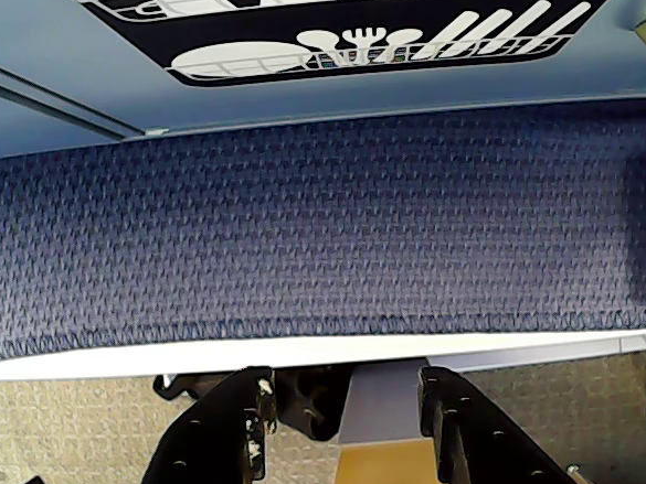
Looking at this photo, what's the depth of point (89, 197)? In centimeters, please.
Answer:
I'd estimate 33.2 centimeters.
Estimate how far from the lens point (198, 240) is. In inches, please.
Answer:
Point (198, 240) sits about 13.0 inches away.
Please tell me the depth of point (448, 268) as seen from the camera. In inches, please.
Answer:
It's about 12.9 inches away.
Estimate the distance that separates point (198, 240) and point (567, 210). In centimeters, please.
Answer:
Looks like 16.8 centimeters.
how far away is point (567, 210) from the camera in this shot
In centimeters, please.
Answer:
Its depth is about 32.2 centimeters.
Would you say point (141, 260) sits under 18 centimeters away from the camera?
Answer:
No.
